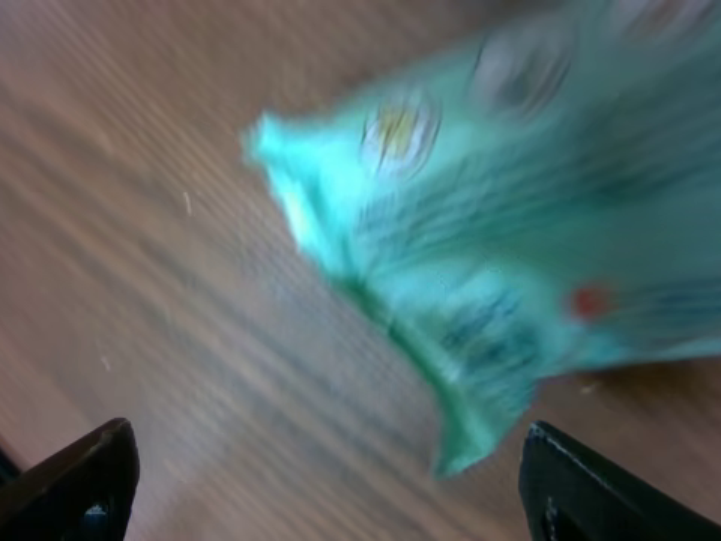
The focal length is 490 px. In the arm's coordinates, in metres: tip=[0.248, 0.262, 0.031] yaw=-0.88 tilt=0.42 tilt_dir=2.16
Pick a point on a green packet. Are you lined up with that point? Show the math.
Green packet: pixel (546, 197)
Where the gripper would land: (386, 350)
Offset right in the picture ≈ 0.032 m
Offset up in the picture ≈ 0.045 m
Picture right, in the arm's axes = (cos(yaw), sin(yaw)) = (cos(-0.88), sin(-0.88)) = (0.637, -0.771)
Picture up, in the arm's axes = (-sin(yaw), cos(yaw)) = (0.771, 0.637)
Move = offset right × picture right + offset up × picture up = 0.032 × (0.637, -0.771) + 0.045 × (0.771, 0.637) = (0.055, 0.004) m
Goal = tip + move = (0.248, 0.262) + (0.055, 0.004) = (0.303, 0.266) m
Distance to move = √(0.055² + 0.004²) = 0.055 m
Lined up (within 0.02 m)? 0.055 ≥ 0.02, so no
